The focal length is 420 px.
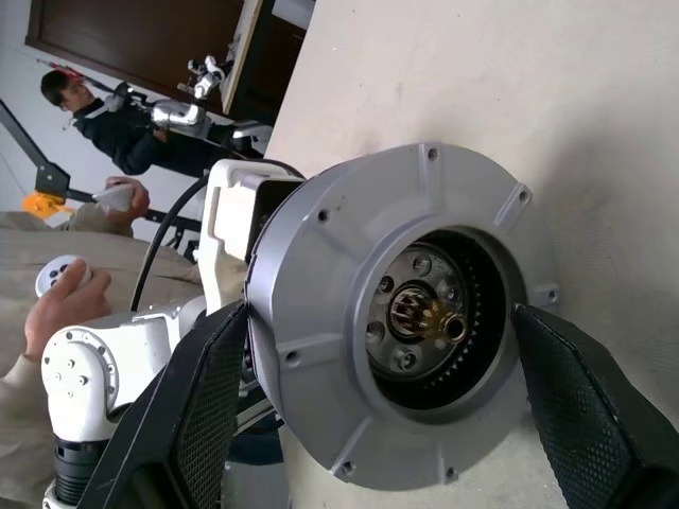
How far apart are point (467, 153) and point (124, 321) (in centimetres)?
21.0

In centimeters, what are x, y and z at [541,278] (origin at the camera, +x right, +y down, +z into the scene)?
(5.7, 0.8, 11.3)

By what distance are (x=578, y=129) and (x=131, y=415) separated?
0.167 meters

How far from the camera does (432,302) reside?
117 mm

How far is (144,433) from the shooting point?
62mm

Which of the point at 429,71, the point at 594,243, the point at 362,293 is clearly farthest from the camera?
the point at 429,71

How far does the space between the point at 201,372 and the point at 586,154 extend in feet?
0.485

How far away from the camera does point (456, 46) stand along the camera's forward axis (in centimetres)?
23.5

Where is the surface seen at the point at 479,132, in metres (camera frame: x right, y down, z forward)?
(0.072, -0.058, 0.204)

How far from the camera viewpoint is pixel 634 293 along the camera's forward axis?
0.123 m

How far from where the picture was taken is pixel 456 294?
0.115 m

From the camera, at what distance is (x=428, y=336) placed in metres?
0.118

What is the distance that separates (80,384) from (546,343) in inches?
9.47

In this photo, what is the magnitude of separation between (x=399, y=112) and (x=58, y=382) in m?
0.268

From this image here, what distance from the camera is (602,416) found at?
0.223 ft

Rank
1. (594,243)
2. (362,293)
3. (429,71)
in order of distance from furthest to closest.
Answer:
(429,71), (594,243), (362,293)

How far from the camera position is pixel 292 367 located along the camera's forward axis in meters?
0.091

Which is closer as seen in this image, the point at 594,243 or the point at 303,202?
the point at 303,202

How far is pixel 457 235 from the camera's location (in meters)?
0.106

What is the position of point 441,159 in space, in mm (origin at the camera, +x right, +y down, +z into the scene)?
(26, -22, 100)

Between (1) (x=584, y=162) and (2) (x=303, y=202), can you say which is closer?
(2) (x=303, y=202)

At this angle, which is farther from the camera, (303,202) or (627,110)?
(627,110)

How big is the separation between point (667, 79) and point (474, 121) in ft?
0.284
